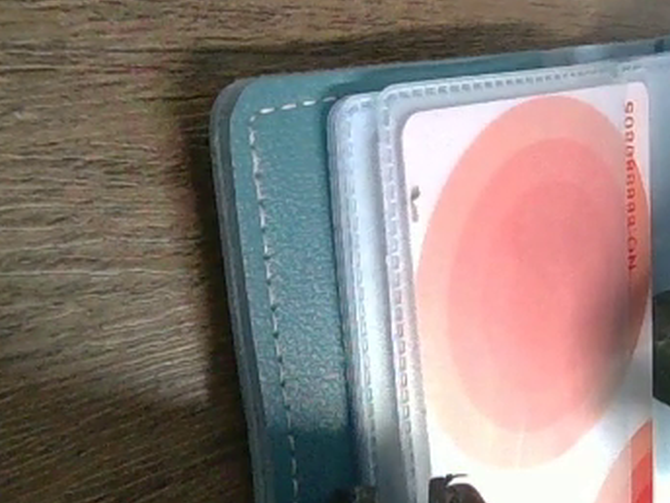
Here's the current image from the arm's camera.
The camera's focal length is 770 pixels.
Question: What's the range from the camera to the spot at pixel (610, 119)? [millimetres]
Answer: Depth: 114 millimetres.

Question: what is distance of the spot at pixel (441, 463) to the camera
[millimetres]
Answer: The camera is 98 millimetres from the spot at pixel (441, 463).

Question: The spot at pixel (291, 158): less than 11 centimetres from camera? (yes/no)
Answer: yes

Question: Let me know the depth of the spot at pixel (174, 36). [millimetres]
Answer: About 80 millimetres from the camera.

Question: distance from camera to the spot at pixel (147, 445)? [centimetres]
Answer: 8.1 centimetres.

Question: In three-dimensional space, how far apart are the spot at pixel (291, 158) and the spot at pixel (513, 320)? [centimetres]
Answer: That's roughly 4.1 centimetres.

